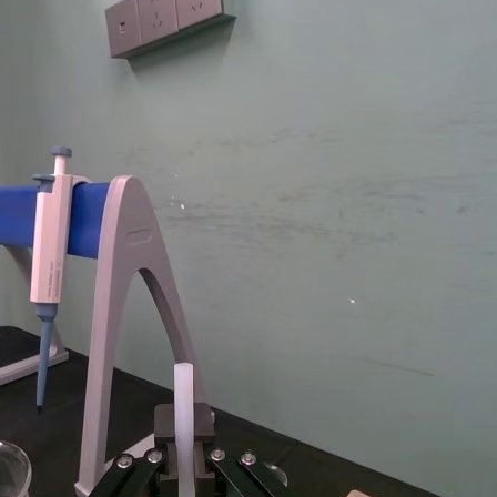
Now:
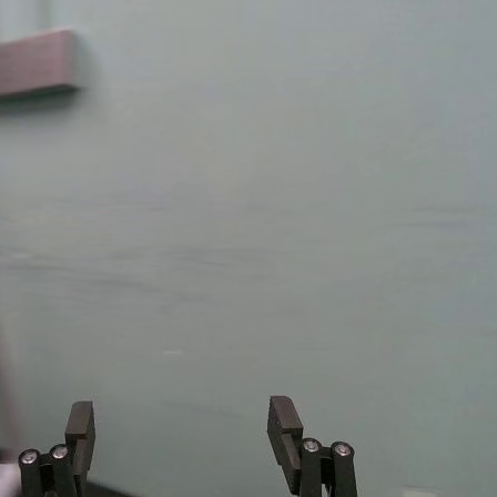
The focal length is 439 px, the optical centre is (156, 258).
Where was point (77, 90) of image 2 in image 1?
[232, 19]
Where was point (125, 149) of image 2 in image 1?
[290, 76]
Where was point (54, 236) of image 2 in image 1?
[214, 183]
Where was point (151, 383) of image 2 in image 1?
[327, 335]
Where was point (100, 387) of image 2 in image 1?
[269, 338]
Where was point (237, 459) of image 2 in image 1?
[437, 424]
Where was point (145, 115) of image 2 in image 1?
[313, 32]
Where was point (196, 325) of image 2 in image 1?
[382, 270]
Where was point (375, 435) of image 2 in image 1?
out of view
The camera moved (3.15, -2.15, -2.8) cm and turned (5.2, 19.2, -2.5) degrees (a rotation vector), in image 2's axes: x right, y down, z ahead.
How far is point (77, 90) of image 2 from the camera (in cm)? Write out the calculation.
In image 1: (232, 19)
Lens distortion: small
Corrected for the turn = (232, 19) rotated by (-5.2, -19.2, 2.5) degrees = (92, 70)
Disparity in y = 70 - 90 = -20 px
Pixels from centre = 70 - 258 = -188 px
Depth = (focal length × move down - pixels from centre × move ahead) / disparity = (439 × (-2.15) - (-188) × (-2.8)) / (-20) = (-943.85 - 526.4) / (-20) = -1470.25 / (-20) = 73.5 cm
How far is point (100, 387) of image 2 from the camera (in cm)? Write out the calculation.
In image 1: (269, 338)
Lens distortion: small
Corrected for the turn = (269, 338) rotated by (-5.2, -19.2, 2.5) degrees = (116, 379)
Disparity in x = 116 - 100 = 16 px
Pixels from centre = 116 - 156 = -40 px
Depth = (focal length × move right - pixels from centre × move ahead) / disparity = (439 × 3.15 - (-40) × (-2.8)) / 16 = (1382.85 - 112) / 16 = 1270.85 / 16 = 79.4 cm
